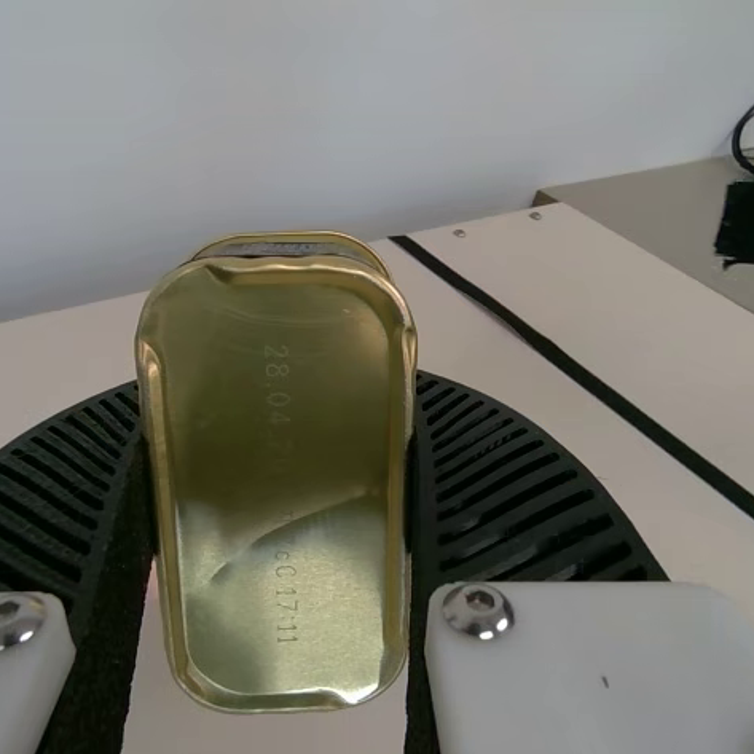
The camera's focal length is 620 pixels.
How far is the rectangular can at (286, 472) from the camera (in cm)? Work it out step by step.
Real size: about 4.4 cm
Opposite edges: (152, 472), (404, 472)
Size in the image = 404 - 152 = 252 px
Distance from the camera = focal length * real size / size in the image = 620 * 4.4 / 252 = 10.8 cm
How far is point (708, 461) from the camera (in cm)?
48.6
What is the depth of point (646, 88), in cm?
88.3
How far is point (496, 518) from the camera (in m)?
0.09
